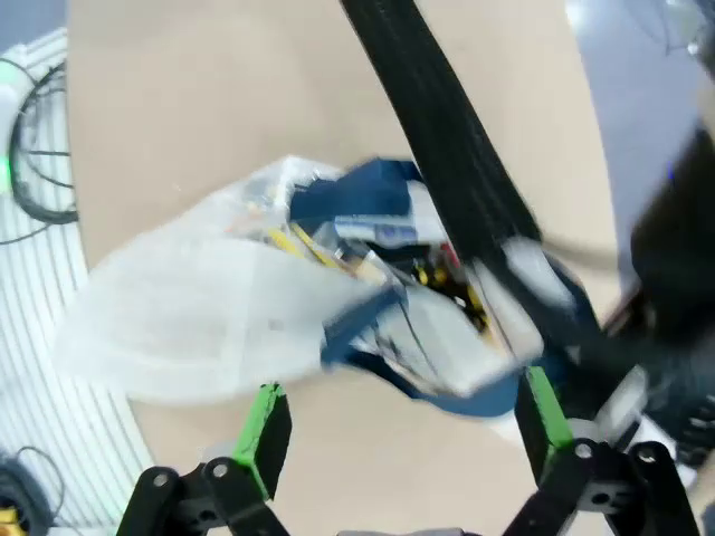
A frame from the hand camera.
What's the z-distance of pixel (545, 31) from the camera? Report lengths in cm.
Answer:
around 39.2 centimetres
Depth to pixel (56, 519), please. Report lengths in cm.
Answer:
around 50.9 centimetres
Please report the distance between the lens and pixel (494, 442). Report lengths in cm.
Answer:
around 41.8 centimetres
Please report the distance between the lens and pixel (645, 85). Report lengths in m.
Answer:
around 1.387 metres
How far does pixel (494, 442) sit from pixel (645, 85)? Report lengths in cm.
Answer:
around 190.0 centimetres
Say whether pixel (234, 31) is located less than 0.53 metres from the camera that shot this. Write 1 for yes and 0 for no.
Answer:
1
